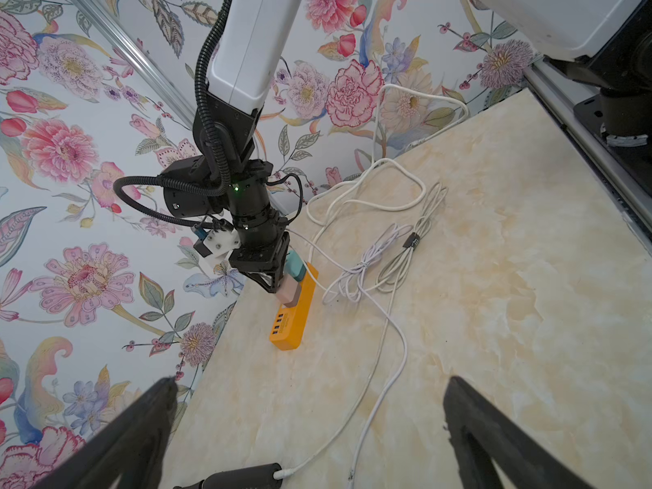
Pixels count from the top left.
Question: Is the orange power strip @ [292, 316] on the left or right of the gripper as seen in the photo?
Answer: The orange power strip @ [292, 316]? left.

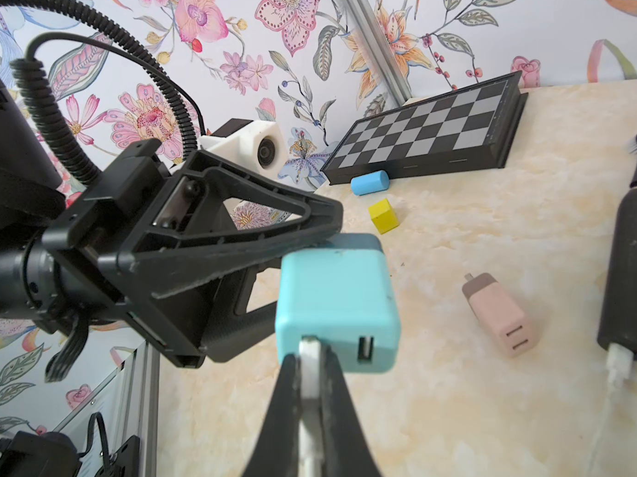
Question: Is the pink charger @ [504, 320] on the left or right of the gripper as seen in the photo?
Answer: The pink charger @ [504, 320]? right.

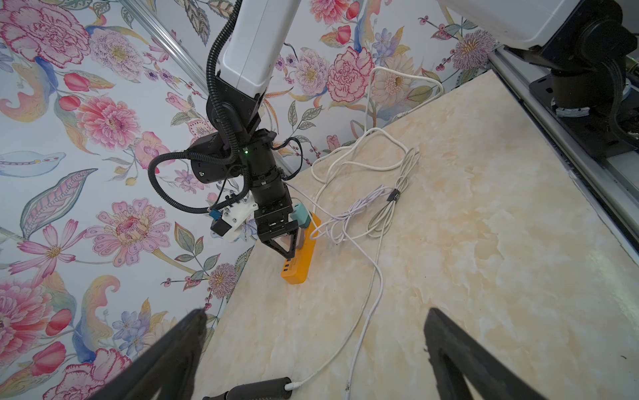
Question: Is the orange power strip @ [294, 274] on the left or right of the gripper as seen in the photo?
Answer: The orange power strip @ [294, 274]? left.

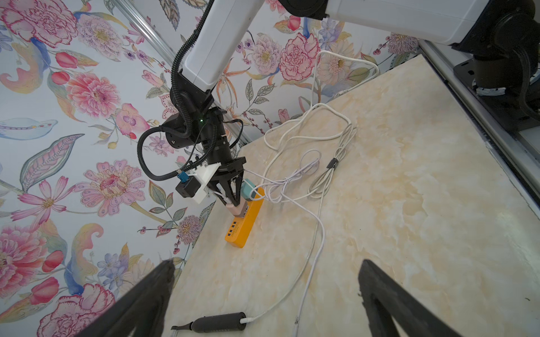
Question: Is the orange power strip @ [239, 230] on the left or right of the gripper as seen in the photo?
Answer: The orange power strip @ [239, 230]? left.

